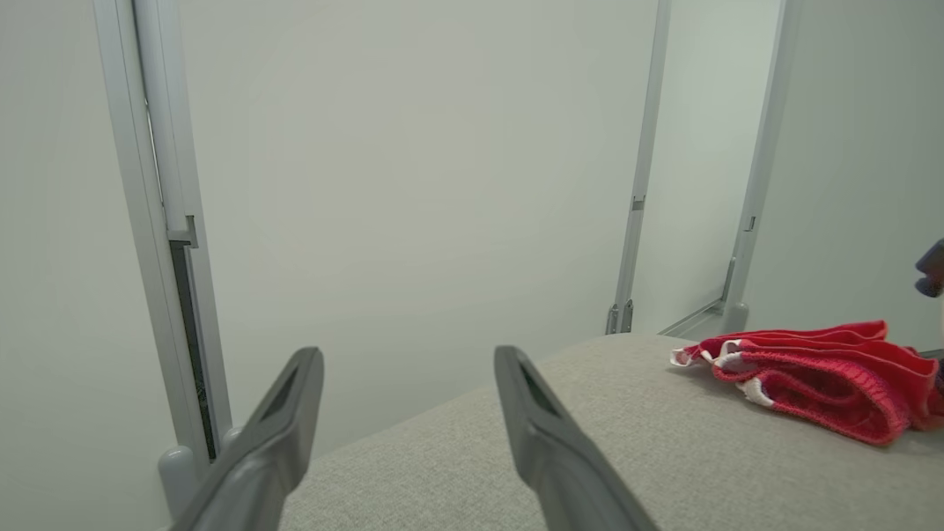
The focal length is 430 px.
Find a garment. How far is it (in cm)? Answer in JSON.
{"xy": [823, 380], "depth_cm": 30.1}
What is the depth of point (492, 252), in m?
0.780
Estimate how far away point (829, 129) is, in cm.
87.2
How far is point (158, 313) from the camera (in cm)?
46.7
